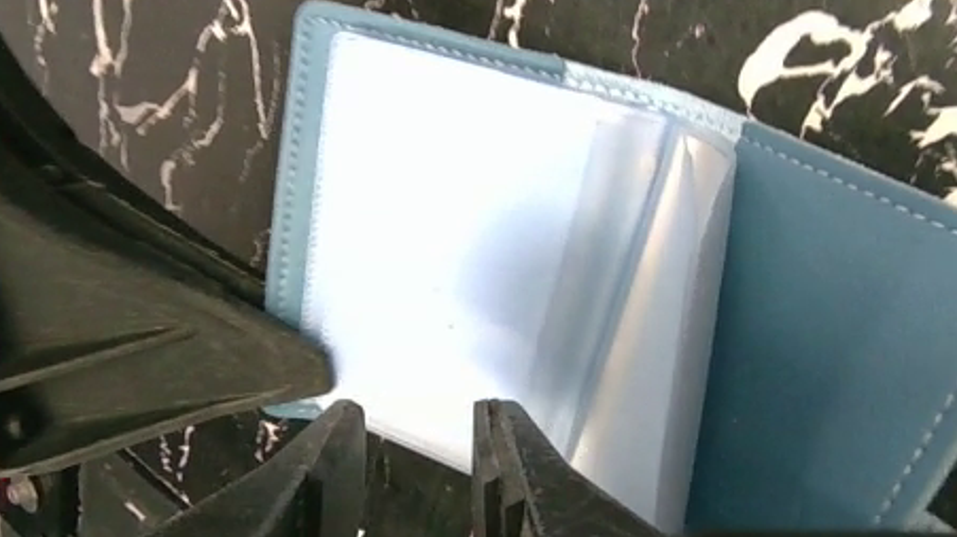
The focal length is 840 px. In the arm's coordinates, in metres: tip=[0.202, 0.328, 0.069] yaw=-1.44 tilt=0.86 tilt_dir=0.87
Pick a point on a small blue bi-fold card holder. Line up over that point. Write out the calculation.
Small blue bi-fold card holder: at (877, 317)
Spot straight below the gripper: (539, 355)
Offset right in the picture ≈ 0.064 m
Offset up in the picture ≈ 0.020 m
Picture right, in the arm's axes = (cos(yaw), sin(yaw)) = (cos(-1.44), sin(-1.44)) = (0.130, -0.991)
Picture up, in the arm's axes = (-sin(yaw), cos(yaw)) = (0.991, 0.130)
Move = offset right × picture right + offset up × picture up = 0.064 × (0.130, -0.991) + 0.020 × (0.991, 0.130) = (0.028, -0.061) m
Goal = tip + move = (0.202, 0.328) + (0.028, -0.061) = (0.230, 0.267) m
Length of the move = √(0.028² + (-0.061)²) = 0.067 m
Lined up already (within 0.02 m)? 0.067 ≥ 0.02, so no
